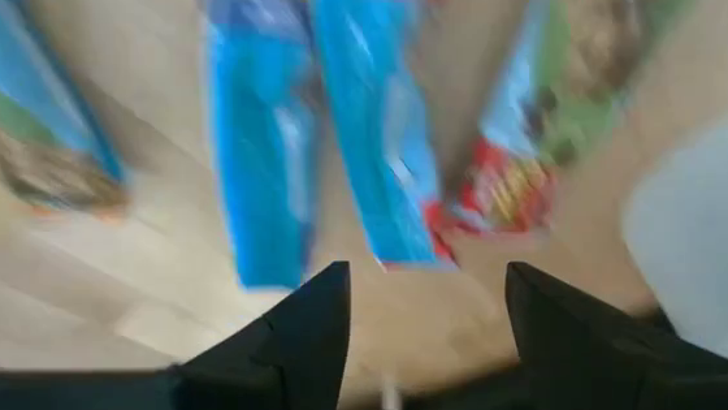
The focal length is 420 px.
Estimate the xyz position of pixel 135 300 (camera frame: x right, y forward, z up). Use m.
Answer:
(-0.122, 0.228, -0.051)

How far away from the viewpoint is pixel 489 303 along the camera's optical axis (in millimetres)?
228

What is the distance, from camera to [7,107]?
124mm

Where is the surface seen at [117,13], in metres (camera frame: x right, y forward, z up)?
(-0.075, 0.132, 0.058)

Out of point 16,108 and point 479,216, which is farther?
point 479,216

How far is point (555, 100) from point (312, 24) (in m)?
0.075

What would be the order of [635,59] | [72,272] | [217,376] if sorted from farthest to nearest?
[72,272]
[635,59]
[217,376]

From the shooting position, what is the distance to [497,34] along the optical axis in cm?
13.2

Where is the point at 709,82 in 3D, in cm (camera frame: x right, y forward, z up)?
(12.1, 14.1, 4.3)

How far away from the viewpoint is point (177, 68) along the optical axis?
143mm

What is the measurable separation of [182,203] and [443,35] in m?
0.126

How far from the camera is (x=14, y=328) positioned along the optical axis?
247 millimetres

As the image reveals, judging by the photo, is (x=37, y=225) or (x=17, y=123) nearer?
(x=17, y=123)

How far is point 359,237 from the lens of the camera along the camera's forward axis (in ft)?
0.639

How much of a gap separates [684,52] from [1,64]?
0.206 metres

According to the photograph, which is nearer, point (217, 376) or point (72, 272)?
point (217, 376)

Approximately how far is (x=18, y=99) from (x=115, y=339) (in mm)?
178

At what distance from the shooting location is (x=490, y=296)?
223 mm

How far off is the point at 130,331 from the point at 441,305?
0.181m

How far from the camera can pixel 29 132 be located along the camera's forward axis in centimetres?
13.1

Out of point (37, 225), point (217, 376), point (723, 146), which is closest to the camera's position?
point (217, 376)

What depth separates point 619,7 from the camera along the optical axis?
10.6 cm

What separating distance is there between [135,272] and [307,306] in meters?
0.168
